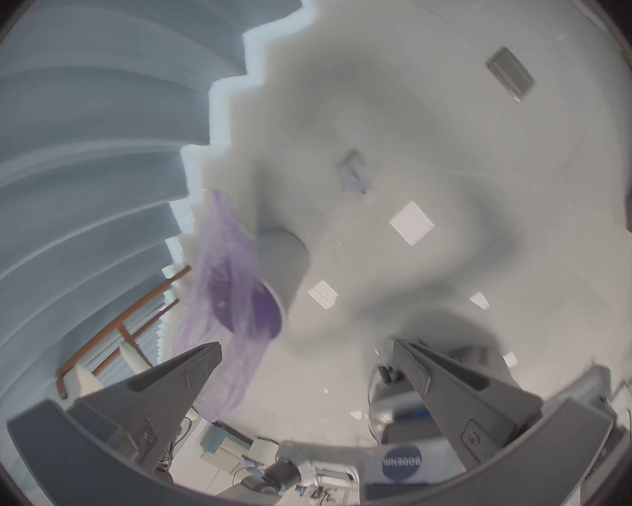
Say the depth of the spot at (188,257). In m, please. Approximately 0.723 m
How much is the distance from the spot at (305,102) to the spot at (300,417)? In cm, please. Approximately 173.2 cm
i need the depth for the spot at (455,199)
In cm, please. Approximately 37.8 cm
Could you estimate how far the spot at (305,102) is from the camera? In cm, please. Approximately 38.5 cm
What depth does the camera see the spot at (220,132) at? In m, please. Approximately 0.467 m
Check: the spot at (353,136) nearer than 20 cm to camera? No
